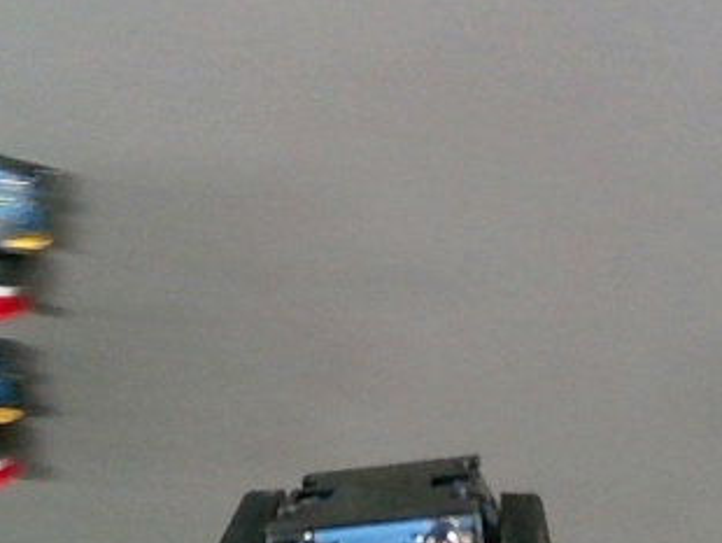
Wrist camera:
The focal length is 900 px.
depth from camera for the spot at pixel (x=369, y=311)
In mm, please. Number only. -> 457
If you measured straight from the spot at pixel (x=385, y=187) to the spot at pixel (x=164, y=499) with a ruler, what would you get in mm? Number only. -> 217
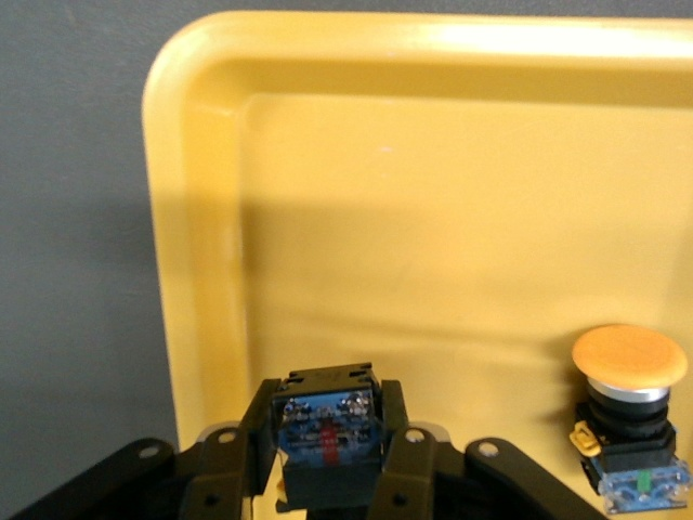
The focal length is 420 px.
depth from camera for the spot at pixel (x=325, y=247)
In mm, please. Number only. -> 189
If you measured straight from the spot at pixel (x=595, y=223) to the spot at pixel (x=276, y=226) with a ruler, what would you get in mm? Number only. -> 136
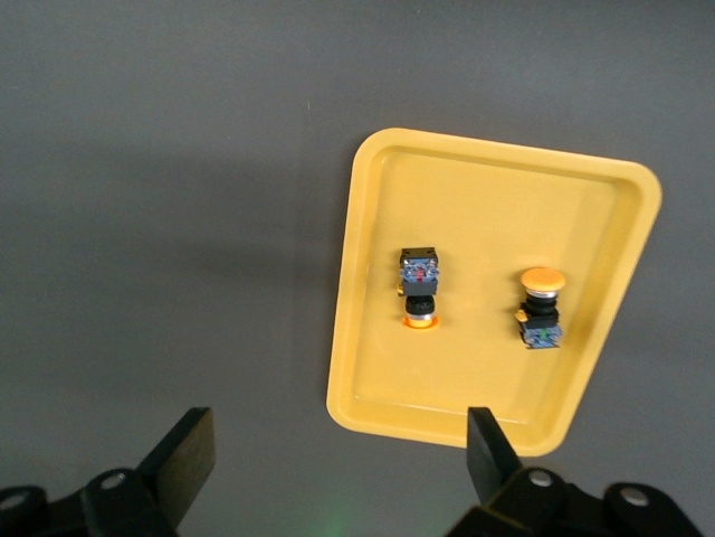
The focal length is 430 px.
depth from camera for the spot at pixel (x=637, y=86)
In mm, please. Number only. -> 358
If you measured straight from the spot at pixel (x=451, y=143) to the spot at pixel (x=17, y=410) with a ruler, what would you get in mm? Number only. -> 638
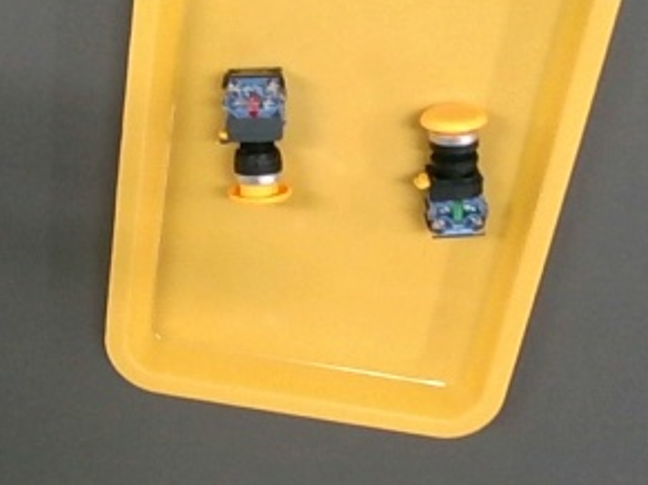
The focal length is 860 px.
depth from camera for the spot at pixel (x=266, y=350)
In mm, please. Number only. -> 592
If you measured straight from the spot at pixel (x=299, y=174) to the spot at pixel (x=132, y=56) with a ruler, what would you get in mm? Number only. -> 127
